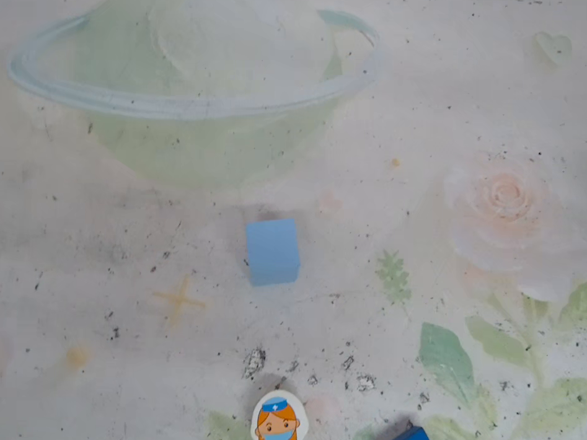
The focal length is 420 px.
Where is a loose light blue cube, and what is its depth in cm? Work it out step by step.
Location: (273, 252)
Edges: (247, 255), (298, 249)
Size in pixels = √((298 − 247)² + (255 − 249)²) = 51 px
Physical size ≈ 3.0 cm
Depth = focal length × physical size / size in pixels = 420 × 3.0 / 51 = 24.7 cm
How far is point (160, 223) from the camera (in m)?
0.274
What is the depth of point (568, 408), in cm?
27.1
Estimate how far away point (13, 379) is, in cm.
23.5
